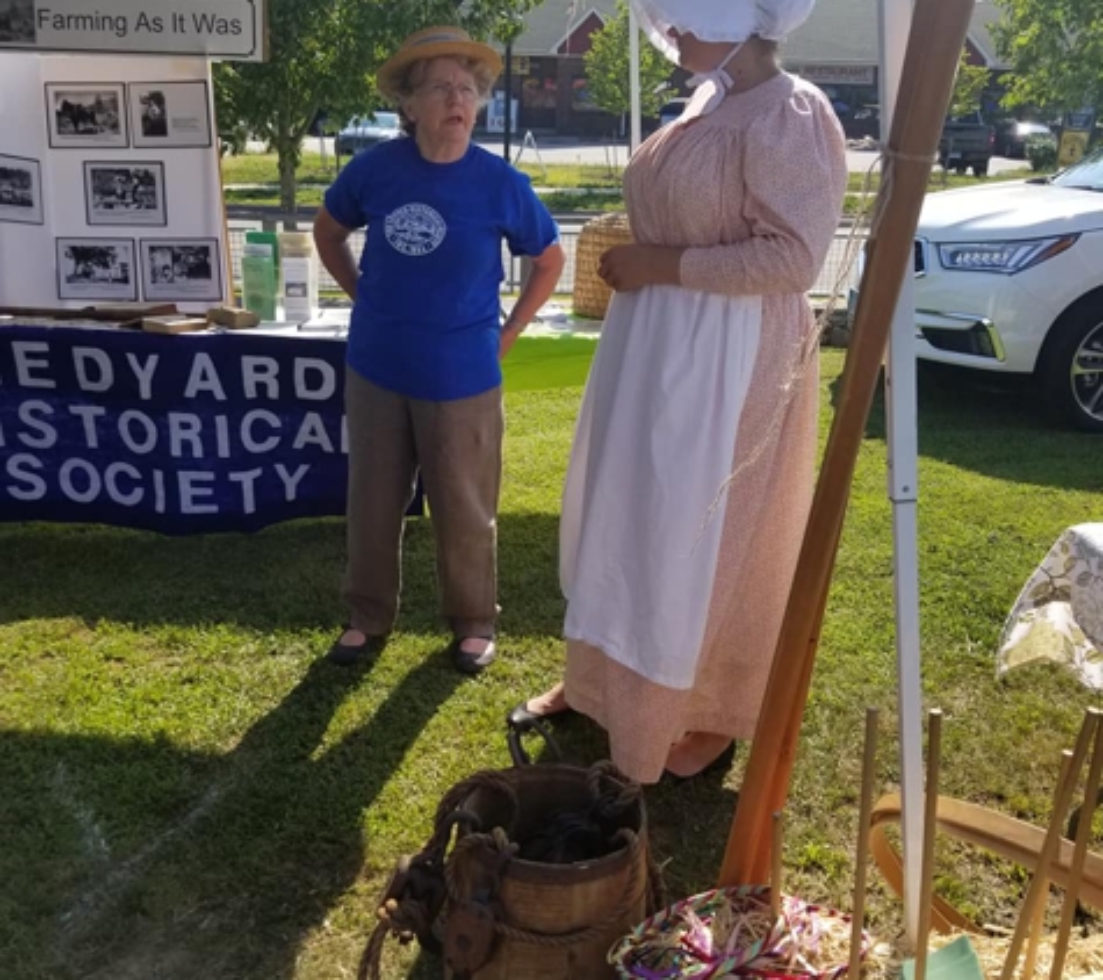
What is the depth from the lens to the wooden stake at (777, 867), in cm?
177.4
